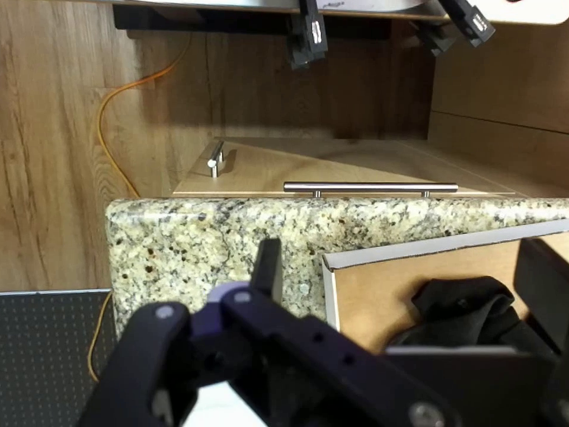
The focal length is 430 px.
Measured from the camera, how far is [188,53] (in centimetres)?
112.6

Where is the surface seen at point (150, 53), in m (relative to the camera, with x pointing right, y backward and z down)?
(-0.333, -1.121, -0.401)

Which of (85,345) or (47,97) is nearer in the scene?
(47,97)

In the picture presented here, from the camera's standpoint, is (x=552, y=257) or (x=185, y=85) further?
(x=185, y=85)

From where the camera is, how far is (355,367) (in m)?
0.082

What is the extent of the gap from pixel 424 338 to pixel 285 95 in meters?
0.875

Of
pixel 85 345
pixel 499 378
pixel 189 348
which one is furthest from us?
pixel 85 345

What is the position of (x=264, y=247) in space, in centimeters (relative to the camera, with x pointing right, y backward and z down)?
(-0.7, -15.2, 1.2)

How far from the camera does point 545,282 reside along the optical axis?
134mm

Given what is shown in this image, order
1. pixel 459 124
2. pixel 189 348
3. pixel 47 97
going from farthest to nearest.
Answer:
pixel 47 97 → pixel 459 124 → pixel 189 348

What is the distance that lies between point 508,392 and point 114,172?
123.4 centimetres

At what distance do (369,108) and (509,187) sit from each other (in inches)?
25.14

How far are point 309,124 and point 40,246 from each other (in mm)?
808

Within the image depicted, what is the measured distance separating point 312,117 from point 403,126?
0.858 ft

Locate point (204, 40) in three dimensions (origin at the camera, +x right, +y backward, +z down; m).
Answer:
(-0.199, -1.120, -0.438)

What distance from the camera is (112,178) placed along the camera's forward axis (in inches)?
47.52

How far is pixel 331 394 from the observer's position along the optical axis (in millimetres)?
79

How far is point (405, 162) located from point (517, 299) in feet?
1.424

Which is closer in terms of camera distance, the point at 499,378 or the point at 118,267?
the point at 499,378

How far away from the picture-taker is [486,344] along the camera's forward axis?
438 millimetres

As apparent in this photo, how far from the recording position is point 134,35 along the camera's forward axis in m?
1.106

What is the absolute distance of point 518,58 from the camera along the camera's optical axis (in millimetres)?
747

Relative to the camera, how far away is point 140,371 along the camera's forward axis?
0.300 feet
